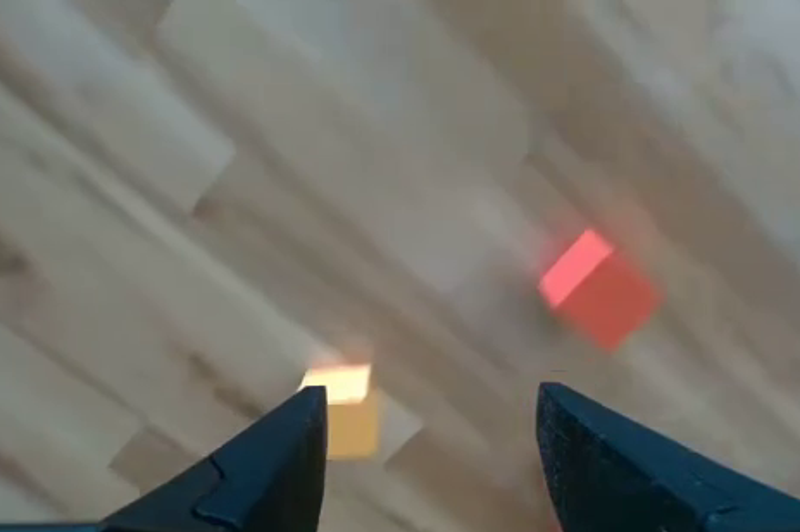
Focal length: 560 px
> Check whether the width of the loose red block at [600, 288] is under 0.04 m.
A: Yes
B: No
A
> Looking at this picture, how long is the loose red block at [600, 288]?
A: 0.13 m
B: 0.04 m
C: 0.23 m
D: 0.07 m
B
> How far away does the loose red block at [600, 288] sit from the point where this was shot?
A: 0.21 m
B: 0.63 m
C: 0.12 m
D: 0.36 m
A
